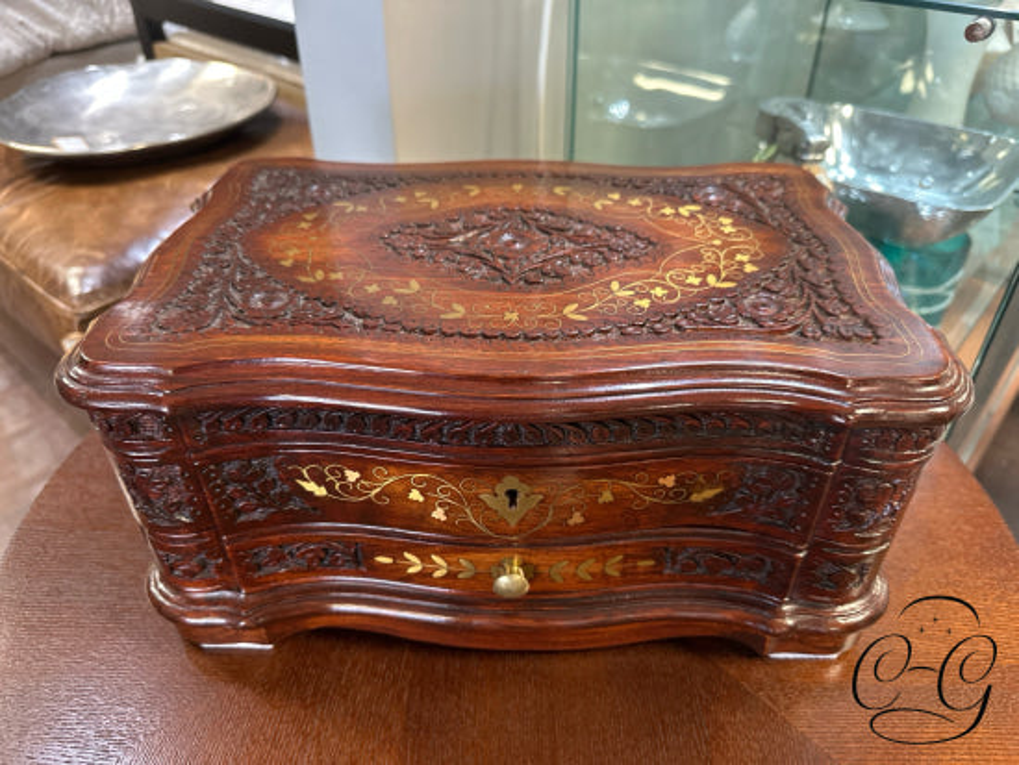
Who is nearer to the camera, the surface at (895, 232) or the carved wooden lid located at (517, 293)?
the carved wooden lid located at (517, 293)
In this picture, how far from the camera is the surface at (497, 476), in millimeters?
~405 millimeters
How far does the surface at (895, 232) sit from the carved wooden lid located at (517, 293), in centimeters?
~25.7 centimeters
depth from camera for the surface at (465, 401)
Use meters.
~0.382 meters
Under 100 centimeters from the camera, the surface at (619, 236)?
yes
